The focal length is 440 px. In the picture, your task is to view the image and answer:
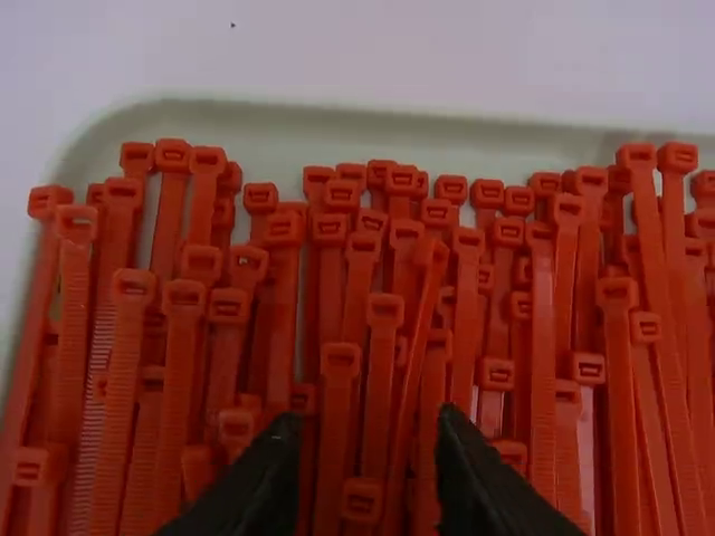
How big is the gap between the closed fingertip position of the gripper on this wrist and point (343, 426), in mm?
9

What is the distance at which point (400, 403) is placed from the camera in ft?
0.34

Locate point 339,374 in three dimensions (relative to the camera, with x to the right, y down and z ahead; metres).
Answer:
(-0.007, 0.024, 0.104)

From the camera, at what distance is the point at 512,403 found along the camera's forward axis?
0.360ft

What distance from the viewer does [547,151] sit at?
0.450 ft

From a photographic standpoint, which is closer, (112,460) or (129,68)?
(112,460)

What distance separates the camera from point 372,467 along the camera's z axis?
0.10m

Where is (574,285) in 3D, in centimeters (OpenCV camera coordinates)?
(5.7, 0.4, 12.0)

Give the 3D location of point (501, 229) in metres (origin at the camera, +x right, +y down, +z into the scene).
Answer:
(0.038, -0.012, 0.125)

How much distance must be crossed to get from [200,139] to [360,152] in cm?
4.8

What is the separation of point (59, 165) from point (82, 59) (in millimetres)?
42

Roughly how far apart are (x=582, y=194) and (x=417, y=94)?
0.200 ft

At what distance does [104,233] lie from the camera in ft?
0.36

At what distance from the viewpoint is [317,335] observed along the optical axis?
111mm

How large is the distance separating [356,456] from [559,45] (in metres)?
0.15

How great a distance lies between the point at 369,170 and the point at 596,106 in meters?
0.08

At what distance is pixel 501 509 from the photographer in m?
0.06

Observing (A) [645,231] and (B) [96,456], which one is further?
(A) [645,231]

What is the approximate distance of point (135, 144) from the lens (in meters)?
0.12

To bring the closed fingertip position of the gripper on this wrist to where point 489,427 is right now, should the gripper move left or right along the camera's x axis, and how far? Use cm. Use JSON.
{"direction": "right", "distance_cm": 3.0}

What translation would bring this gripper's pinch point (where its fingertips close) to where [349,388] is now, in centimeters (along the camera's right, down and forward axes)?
(-0.5, -0.7, 0.9)

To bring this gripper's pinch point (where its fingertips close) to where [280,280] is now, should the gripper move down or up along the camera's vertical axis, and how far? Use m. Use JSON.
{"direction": "up", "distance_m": 0.032}

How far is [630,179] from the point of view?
0.12 metres

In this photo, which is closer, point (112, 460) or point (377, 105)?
point (112, 460)

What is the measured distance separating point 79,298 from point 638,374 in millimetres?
141
